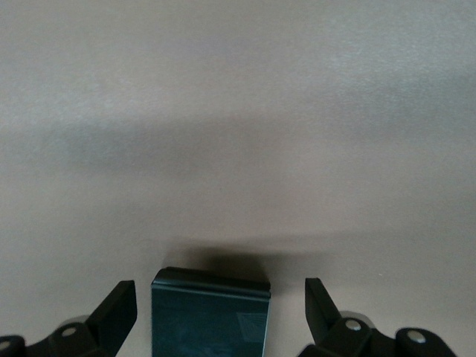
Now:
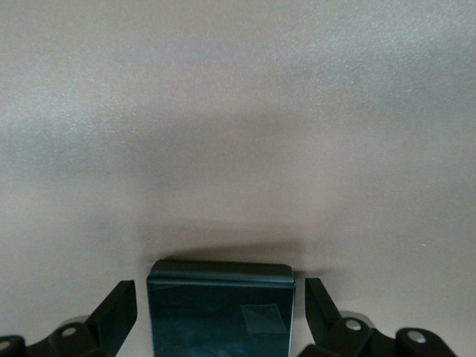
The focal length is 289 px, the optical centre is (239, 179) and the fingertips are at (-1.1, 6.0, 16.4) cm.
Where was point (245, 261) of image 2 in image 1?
[233, 276]
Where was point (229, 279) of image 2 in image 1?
[218, 289]
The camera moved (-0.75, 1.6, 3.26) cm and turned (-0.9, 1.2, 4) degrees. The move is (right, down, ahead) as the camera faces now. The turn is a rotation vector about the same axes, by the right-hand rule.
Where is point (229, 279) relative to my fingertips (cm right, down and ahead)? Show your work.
Match in image 1: (218, 289)
Lens distortion: small
Without the rotation = (218, 289) rotated by (0.9, -1.2, -4) degrees = (220, 285)
Shift in x = 220 - 229 = -9 px, too small to triangulate
Depth by eye ≈ 13.6 cm
Right of the camera = (x - centre x) · depth / focal length = (229 - 239) · 13.6 / 289 = -0.5 cm
Down from the camera = (y - centre y) · depth / focal length = (279 - 179) · 13.6 / 289 = 4.7 cm
From the fingertips = (right, down, depth) - fingertips = (-0.5, 4.7, 13.6) - (-1.1, 6.0, 16.4) = (0.6, -1.3, -2.8) cm
Would closing now pinch that exact spot? maybe
